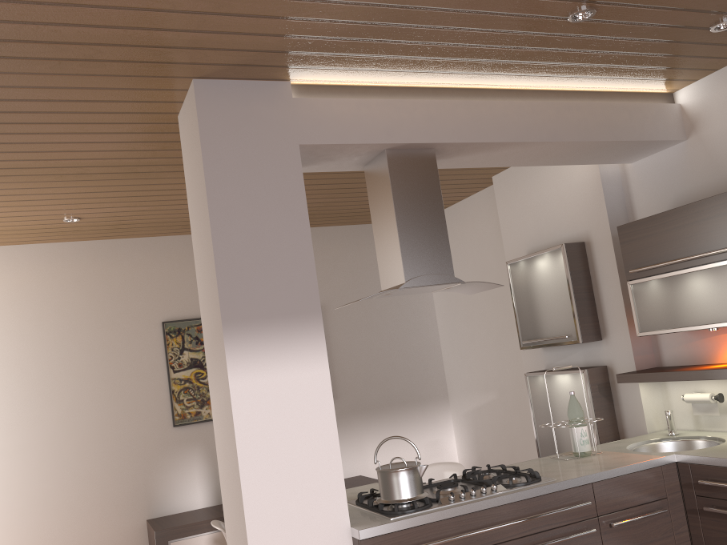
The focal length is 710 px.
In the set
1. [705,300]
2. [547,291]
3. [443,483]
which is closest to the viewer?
[443,483]

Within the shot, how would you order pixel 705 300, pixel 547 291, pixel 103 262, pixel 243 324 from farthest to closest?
pixel 103 262, pixel 547 291, pixel 705 300, pixel 243 324

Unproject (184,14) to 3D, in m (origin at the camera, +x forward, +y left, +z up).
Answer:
(2.27, 0.57, 0.83)

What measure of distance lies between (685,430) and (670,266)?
1006 mm

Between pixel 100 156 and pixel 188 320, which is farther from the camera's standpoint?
pixel 188 320

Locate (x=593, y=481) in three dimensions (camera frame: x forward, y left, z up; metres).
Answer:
(3.08, -1.00, -0.90)

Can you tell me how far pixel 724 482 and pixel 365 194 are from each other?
296 cm

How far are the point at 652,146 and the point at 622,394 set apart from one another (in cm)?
141

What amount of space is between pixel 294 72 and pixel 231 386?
1264mm

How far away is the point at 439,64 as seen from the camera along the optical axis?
117 inches

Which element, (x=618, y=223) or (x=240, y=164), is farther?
(x=618, y=223)

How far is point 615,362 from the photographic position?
4.16m

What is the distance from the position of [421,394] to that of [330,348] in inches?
36.5

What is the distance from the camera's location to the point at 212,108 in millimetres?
2778

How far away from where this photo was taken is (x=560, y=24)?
2.76 meters

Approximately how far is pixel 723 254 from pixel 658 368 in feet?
3.03

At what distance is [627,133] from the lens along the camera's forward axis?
11.8ft

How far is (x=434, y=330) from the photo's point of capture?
6.32m

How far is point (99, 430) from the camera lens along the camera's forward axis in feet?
16.8

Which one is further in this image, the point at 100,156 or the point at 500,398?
the point at 500,398

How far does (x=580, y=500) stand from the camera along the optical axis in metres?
3.04

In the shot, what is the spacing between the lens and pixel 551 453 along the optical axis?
4.51 metres

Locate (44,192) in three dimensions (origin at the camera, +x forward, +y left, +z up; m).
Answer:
(3.95, 1.79, 0.45)
